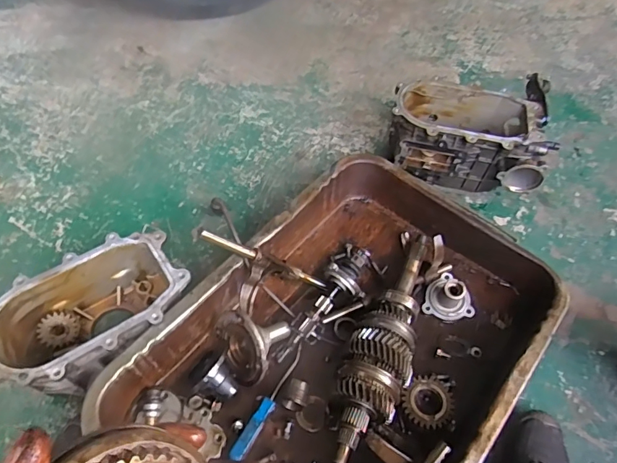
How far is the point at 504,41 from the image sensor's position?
117.5 cm

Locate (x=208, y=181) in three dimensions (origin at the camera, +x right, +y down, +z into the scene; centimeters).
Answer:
(-20.3, -10.2, 91.6)

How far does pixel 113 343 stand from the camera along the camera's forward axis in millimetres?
602

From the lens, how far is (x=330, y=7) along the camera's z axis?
127.5 centimetres

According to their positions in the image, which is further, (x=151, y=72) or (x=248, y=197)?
(x=151, y=72)

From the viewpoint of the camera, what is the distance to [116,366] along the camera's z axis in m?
0.601

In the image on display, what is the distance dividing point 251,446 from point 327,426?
111 millimetres

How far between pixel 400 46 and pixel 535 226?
59.5cm

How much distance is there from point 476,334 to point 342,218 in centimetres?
30.5

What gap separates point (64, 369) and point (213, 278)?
0.226 meters

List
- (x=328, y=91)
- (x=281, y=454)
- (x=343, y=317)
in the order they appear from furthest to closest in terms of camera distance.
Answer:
(x=328, y=91), (x=343, y=317), (x=281, y=454)

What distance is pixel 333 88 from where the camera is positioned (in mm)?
1085

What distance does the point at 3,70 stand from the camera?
3.503 ft

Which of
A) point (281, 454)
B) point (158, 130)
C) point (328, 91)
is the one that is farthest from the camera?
point (328, 91)

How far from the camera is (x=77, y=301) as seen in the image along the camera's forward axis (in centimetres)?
70.6

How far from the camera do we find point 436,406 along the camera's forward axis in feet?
2.130

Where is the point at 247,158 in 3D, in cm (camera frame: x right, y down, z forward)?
(-12.7, -15.3, 95.0)

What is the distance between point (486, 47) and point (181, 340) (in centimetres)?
101.7

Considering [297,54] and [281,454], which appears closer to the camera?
[281,454]

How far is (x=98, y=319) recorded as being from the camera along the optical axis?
73.2 cm

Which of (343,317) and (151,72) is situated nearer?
(343,317)

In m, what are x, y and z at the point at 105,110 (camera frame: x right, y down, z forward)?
(-0.452, -0.269, 1.007)

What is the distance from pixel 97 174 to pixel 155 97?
23.8 cm
